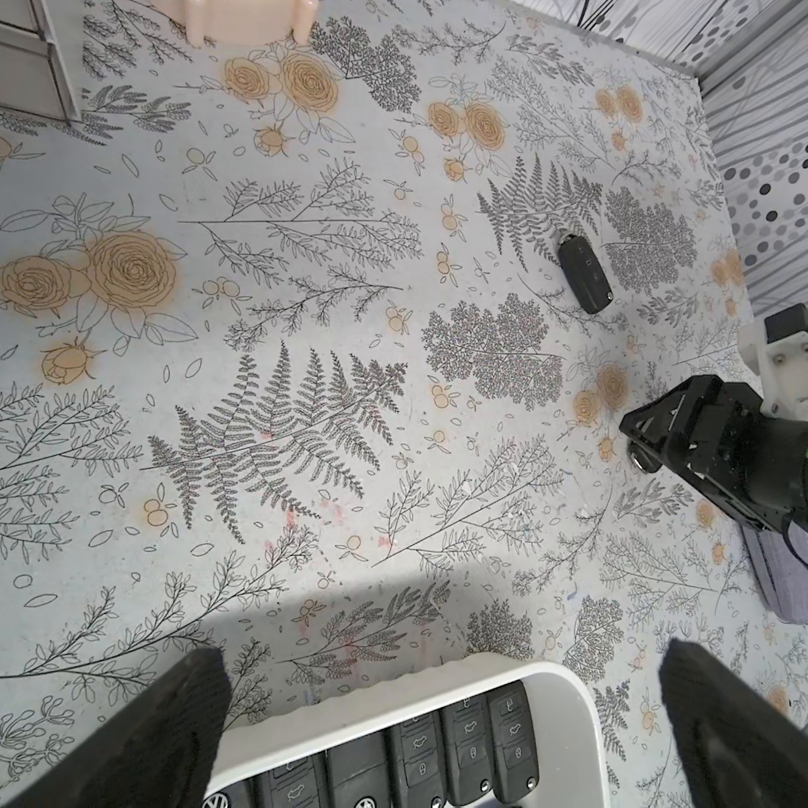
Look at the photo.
Ignoring left-right and up-down, how far ahead of the fingers along the approach axis is the black car key near column 413, row 738? Answer: Along the tool axis, the black car key near column 413, row 738 sits beyond the tool tip by 3.6in.
What two moves in the plane at right angles to the fingers would put the TCP in line with the black car key near column 413, row 738? Answer: To aim the arm at the black car key near column 413, row 738, jog it 0.5in to the left and 7.6in down.
